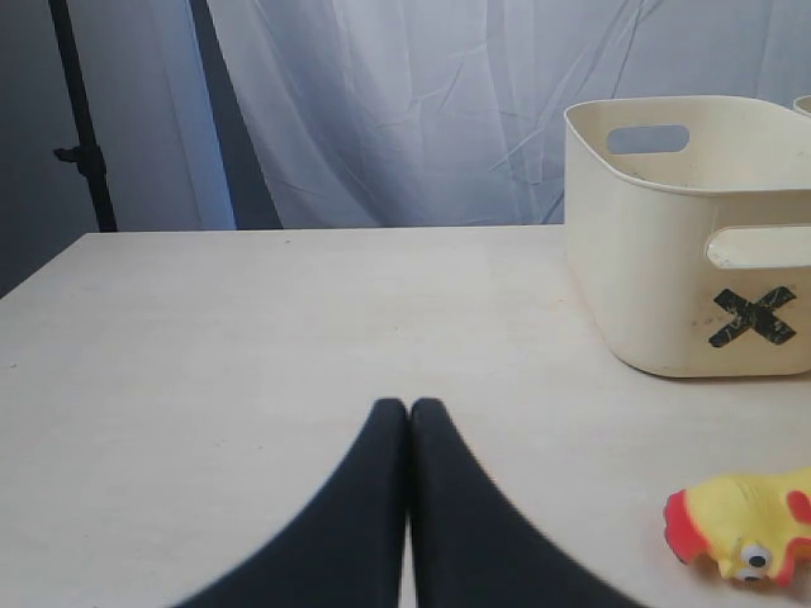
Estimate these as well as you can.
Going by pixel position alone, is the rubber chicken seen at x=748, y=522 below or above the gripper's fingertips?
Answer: Below.
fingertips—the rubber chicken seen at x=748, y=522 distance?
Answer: ~24.6 cm.
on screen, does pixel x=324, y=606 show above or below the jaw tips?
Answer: Below.
